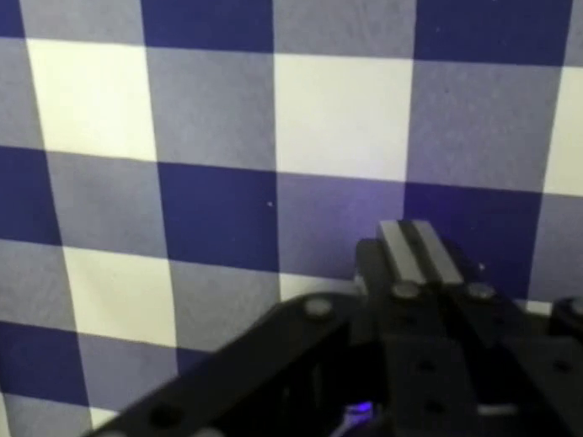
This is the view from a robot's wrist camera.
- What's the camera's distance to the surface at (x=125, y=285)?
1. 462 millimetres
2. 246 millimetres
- 2
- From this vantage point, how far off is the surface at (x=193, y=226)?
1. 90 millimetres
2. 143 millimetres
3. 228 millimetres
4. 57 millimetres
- 3
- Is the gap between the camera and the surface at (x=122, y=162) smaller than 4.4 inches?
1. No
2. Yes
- 1
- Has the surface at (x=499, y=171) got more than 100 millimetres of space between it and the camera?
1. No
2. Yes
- 2
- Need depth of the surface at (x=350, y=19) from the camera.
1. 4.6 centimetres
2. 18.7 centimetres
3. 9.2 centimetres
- 2
